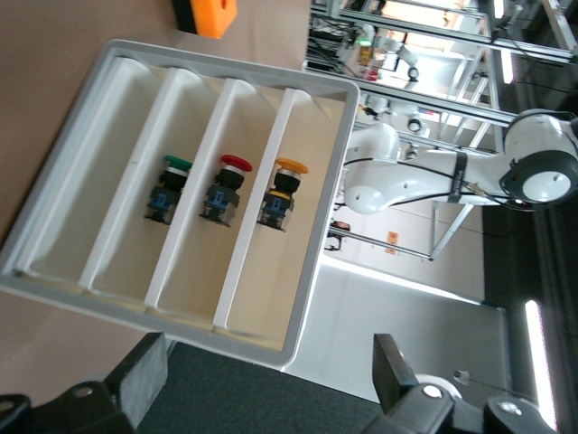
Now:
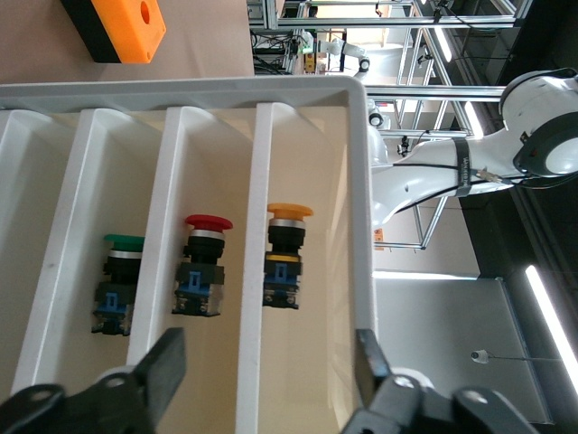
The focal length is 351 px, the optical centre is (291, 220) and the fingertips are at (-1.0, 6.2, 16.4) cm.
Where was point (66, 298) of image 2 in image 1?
[136, 189]
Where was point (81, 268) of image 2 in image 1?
[148, 172]
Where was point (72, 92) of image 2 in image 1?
[167, 54]
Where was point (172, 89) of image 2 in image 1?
[233, 66]
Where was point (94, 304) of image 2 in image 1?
[149, 199]
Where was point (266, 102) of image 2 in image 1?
[292, 88]
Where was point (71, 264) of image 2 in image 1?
[144, 168]
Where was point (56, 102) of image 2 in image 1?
[155, 59]
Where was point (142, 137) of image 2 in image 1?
[204, 95]
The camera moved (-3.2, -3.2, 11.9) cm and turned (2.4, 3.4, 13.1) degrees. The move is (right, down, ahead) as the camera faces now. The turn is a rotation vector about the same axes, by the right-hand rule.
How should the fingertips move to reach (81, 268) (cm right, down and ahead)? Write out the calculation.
Match in image 1: (148, 172)
Lens distortion: small
Corrected for the turn = (148, 172) rotated by (-2.4, -3.4, -13.1) degrees = (118, 222)
Shift in y = 222 - 268 = -46 px
Pixels from centre = 222 - 220 = 2 px
Depth = (focal length * move down - pixels from centre * move ahead) / shift = (351 * (-3.2) - 2 * 11.9) / (-46) = (-1123.2 - 23.8) / (-46) = -1147 / (-46) = 24.9 cm
Right of the camera: about -15.1 cm
Down from the camera: about 3.4 cm
From the fingertips = (right, down, depth) - fingertips = (-15.1, 3.4, 24.9) - (-1.0, 6.2, 16.4) = (-14.1, -2.8, 8.5) cm
If I closed now, would that point be between the fingertips? no
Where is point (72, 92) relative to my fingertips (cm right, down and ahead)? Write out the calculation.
Match in image 1: (167, 54)
Lens distortion: small
Corrected for the turn = (167, 54) rotated by (-2.4, -3.4, -13.1) degrees = (112, 102)
Shift in x = 112 - 72 = 40 px
Pixels from centre = 112 - 291 = -179 px
Depth = (focal length * move right - pixels from centre * move ahead) / shift = (351 * (-3.2) - (-179) * 11.9) / 40 = (-1123.2 - (-2130.1)) / 40 = 1006.9 / 40 = 25.2 cm
Right of the camera: about -15.9 cm
Down from the camera: about -9.3 cm
From the fingertips = (right, down, depth) - fingertips = (-15.9, -9.3, 25.2) - (-1.0, 6.2, 16.4) = (-14.9, -15.5, 8.8) cm
If I closed now, would that point be between the fingertips? no
